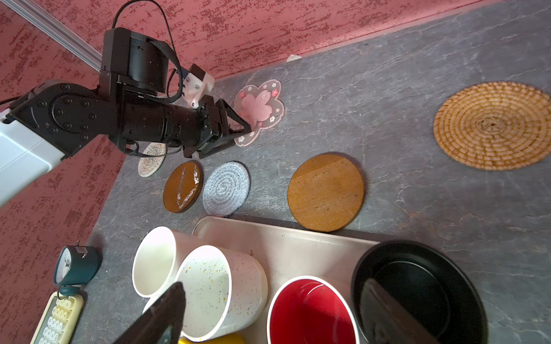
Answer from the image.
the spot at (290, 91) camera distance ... 43.6 cm
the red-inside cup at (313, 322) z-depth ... 25.4 cm
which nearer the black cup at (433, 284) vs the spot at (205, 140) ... the black cup at (433, 284)
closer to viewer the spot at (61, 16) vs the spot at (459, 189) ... the spot at (459, 189)
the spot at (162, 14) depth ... 47.2 cm
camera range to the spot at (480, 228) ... 22.9 cm
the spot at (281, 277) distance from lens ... 30.0 cm
